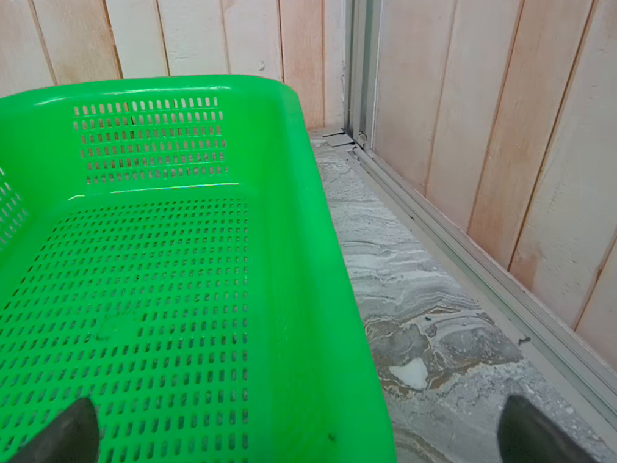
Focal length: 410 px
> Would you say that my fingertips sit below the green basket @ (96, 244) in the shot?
yes
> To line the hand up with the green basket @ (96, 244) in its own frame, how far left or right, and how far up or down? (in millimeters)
left by 170 millimeters / down by 100 millimeters
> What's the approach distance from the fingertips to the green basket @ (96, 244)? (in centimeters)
21.5 centimeters
